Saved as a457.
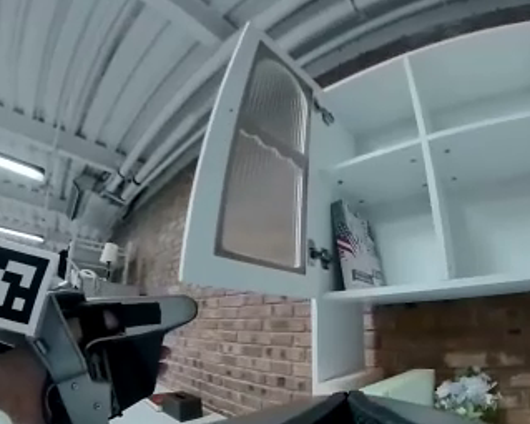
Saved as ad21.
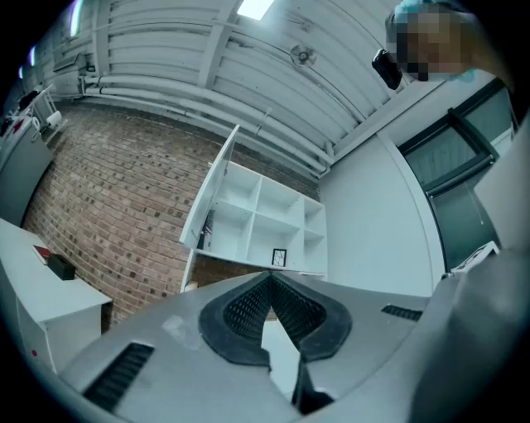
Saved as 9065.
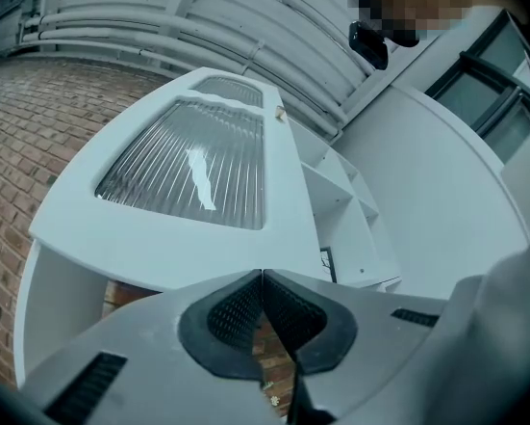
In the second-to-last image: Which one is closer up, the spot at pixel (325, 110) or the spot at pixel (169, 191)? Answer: The nearer one is the spot at pixel (169, 191).
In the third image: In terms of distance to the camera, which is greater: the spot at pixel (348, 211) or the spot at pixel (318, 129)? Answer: It's the spot at pixel (318, 129).
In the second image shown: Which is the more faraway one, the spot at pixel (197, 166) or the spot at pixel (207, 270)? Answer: That's the spot at pixel (197, 166).
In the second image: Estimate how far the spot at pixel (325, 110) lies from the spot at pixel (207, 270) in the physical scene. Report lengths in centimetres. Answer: That's roughly 202.9 cm.
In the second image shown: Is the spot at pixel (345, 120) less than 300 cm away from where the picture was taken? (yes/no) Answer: Yes
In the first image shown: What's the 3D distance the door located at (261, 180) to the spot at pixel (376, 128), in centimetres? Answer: Estimated: 56.8 cm.
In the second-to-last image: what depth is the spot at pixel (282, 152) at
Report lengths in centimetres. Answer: Maybe 143.8 cm.
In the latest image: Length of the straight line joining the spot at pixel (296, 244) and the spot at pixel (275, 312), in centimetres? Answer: Just about 6.3 cm.
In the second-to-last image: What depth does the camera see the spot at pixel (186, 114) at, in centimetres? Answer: Estimated at 101.2 cm.
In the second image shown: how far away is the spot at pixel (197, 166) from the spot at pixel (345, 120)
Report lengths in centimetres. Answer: approx 181.6 cm
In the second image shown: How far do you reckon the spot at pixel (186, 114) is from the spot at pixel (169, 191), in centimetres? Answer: About 91.7 cm.
